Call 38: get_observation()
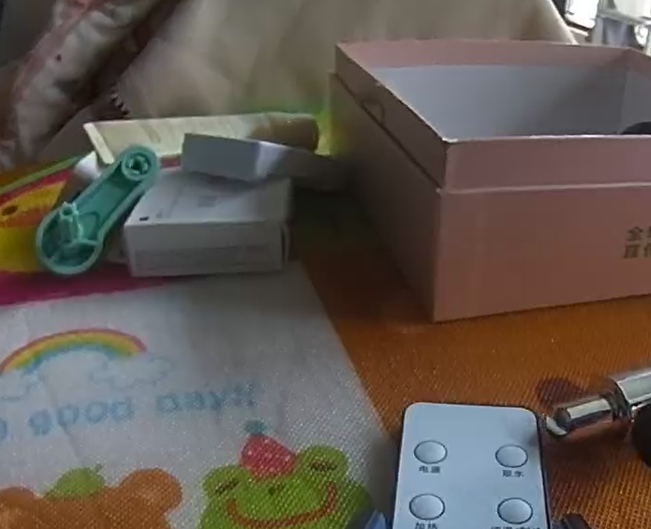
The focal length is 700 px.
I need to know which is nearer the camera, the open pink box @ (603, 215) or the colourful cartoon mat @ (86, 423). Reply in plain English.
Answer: The colourful cartoon mat is nearer.
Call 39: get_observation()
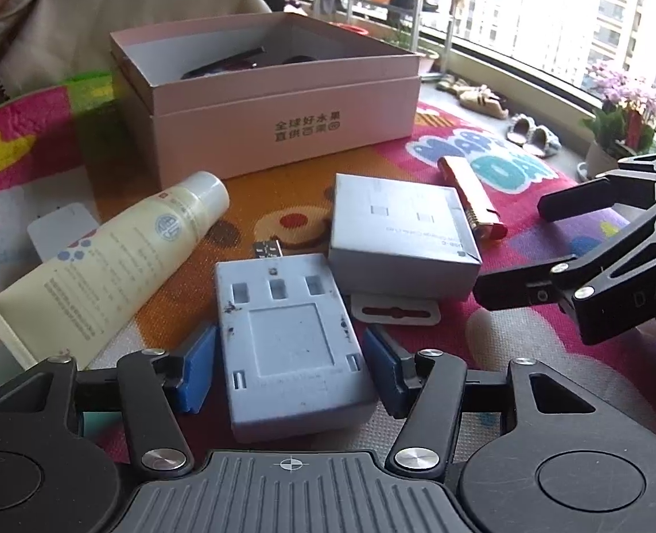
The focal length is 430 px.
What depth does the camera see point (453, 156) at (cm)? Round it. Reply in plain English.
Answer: 31 centimetres, roughly.
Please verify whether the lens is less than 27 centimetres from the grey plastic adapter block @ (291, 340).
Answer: yes
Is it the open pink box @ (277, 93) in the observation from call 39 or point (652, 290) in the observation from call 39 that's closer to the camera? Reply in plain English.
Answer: The nearer one is point (652, 290) in the observation from call 39.
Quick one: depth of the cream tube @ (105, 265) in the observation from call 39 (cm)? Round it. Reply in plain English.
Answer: I'd estimate 16 centimetres.
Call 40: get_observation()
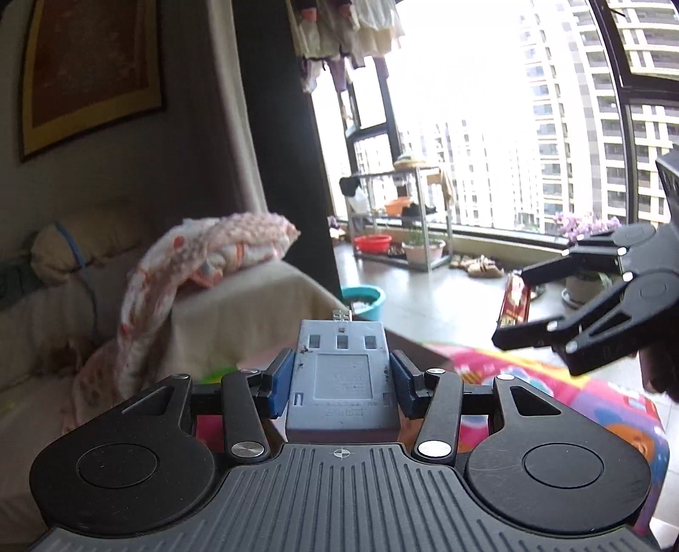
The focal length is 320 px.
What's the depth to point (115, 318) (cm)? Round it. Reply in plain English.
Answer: Depth: 87 centimetres.
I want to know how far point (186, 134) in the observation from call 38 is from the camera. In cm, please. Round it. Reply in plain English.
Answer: 32 centimetres or so.
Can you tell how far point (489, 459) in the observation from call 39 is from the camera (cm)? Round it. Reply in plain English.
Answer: Close to 6 centimetres.
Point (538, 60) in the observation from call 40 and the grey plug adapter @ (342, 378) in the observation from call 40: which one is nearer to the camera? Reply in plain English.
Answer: The grey plug adapter @ (342, 378) in the observation from call 40 is closer to the camera.
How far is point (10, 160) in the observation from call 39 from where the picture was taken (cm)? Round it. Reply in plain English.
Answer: It's roughly 26 centimetres from the lens.
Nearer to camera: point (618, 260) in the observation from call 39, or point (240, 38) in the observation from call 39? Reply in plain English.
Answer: It looks like point (618, 260) in the observation from call 39 is nearer.
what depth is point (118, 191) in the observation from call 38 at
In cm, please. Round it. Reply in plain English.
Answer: The depth is 31 centimetres.
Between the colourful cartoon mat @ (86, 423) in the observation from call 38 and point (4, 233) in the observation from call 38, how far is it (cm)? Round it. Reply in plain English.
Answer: About 18 centimetres, straight-line.
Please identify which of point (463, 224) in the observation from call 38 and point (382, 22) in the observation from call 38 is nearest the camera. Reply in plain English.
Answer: Point (463, 224) in the observation from call 38 is closer to the camera.
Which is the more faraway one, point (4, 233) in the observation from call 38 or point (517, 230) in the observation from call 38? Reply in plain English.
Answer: Farther: point (4, 233) in the observation from call 38
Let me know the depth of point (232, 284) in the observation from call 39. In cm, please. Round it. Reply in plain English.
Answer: Looks like 17 centimetres.
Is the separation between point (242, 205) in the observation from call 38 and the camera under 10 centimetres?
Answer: no
